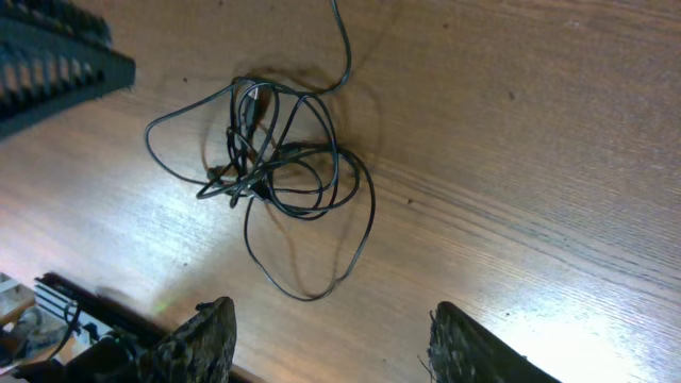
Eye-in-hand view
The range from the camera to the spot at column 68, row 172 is 0.477 m.
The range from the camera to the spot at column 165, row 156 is 0.404 m.
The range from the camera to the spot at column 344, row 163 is 0.326 m.
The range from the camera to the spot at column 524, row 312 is 0.304 m.
